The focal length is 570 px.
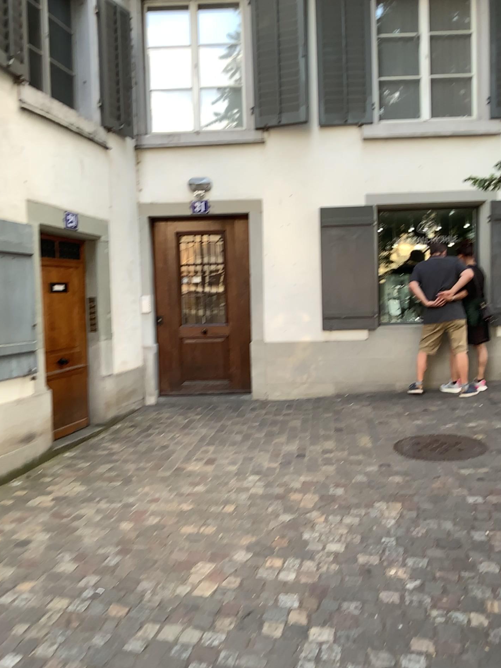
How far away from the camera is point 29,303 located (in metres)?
4.42

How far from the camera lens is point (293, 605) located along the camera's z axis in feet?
8.27

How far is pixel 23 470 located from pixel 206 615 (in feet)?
8.78

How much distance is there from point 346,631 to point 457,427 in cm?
287

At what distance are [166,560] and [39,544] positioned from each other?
80 centimetres

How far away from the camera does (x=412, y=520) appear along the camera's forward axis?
3.25 meters

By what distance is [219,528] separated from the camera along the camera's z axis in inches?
130

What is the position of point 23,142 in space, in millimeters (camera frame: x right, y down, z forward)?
(-1858, -1571, 4631)

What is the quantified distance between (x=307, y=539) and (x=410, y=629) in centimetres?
86

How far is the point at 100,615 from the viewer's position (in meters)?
2.52

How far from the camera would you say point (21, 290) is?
4.39 meters

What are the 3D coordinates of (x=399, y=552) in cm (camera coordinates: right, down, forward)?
(77, 112, 291)

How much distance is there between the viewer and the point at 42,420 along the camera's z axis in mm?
4846

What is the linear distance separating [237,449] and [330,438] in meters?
0.81

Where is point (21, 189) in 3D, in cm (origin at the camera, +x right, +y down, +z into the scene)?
(-184, -115, 453)

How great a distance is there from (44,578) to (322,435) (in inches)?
107

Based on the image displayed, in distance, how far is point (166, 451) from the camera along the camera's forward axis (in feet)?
15.9

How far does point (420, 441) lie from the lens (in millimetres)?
4574
